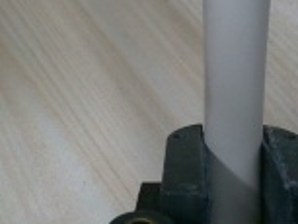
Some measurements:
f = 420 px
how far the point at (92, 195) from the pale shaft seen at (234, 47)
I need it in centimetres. About 8.5 cm apart.
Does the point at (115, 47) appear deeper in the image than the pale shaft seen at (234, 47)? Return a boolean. true
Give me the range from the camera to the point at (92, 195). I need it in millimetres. I'd estimate 145 mm.
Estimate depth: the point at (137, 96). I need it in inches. It's 6.1 in away.
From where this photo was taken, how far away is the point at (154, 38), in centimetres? The point at (154, 38) sits about 16.1 cm away.
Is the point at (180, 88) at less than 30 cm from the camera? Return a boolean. true
